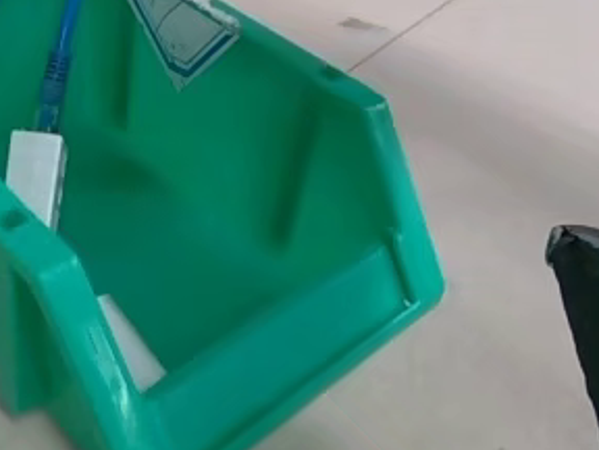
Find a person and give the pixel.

No person visible

Compute the depth of the white coupler at x=36, y=178 in camera coordinates. (Unit: inches) Just the number.

9.7

